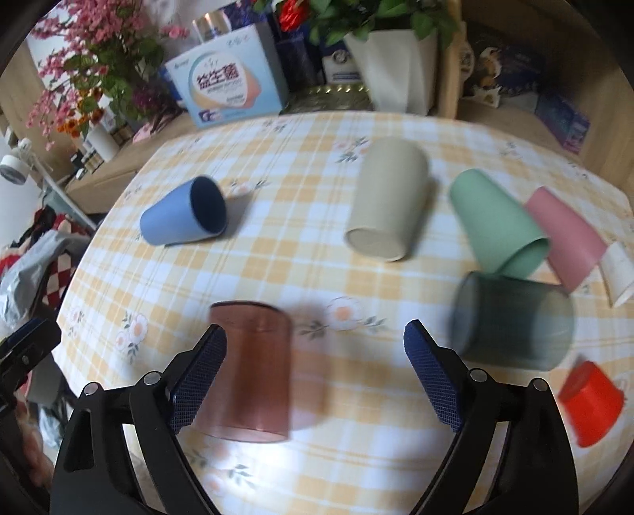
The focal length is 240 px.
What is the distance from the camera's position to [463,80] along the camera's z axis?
37.7 centimetres

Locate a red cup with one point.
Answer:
(591, 402)

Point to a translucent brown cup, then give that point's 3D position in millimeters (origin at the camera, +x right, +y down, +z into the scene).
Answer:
(250,372), at (-38, 67, 136)

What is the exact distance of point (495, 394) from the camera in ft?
0.179

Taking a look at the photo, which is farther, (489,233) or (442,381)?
(489,233)

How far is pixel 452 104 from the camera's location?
0.299 meters

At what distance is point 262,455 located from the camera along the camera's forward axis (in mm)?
149

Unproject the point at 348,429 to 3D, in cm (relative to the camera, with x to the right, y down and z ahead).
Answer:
(2.7, 12.5, 15.1)

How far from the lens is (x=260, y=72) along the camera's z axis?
1.344ft

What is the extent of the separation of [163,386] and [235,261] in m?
0.196

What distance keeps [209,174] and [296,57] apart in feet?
1.353

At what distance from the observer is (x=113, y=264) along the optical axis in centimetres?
30.4

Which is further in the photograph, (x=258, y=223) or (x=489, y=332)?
(x=258, y=223)

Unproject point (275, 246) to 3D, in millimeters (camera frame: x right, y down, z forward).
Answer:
(-39, -17, 253)

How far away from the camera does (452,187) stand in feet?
0.688

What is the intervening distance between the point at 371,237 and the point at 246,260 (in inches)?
5.18

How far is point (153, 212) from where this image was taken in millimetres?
245

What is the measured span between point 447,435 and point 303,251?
213 mm

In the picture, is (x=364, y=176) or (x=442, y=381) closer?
(x=442, y=381)
